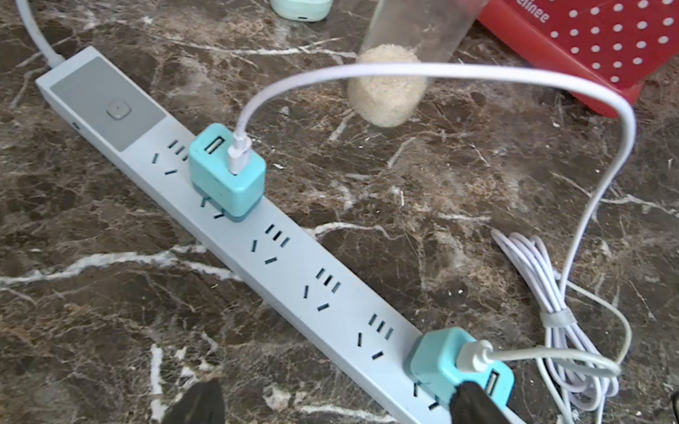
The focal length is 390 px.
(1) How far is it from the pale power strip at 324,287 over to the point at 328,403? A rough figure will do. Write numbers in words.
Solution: seven centimetres
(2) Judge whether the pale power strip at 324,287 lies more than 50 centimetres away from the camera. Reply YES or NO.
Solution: NO
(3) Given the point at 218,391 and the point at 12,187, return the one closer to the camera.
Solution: the point at 218,391
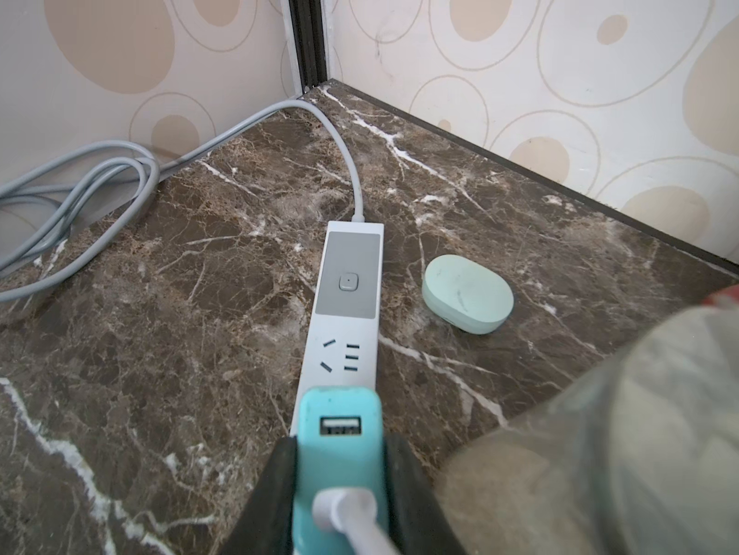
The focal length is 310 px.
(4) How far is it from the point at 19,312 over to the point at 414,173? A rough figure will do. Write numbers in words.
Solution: thirty-six centimetres
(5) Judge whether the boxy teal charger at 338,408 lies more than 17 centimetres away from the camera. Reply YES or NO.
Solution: NO
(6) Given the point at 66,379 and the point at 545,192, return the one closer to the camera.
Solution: the point at 66,379
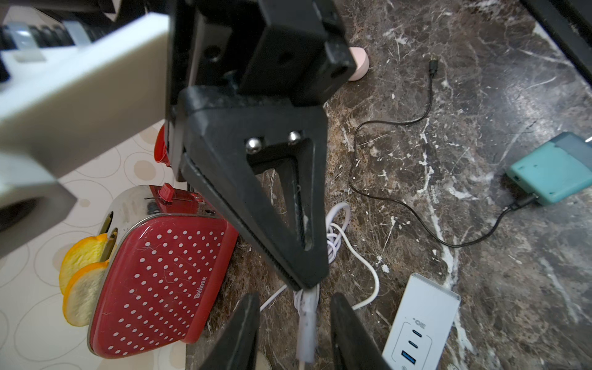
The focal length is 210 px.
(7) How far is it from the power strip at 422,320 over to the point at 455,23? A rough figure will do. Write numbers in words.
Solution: thirty-three centimetres
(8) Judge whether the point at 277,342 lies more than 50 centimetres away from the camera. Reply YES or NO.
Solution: NO
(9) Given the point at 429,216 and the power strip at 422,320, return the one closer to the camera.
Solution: the power strip at 422,320
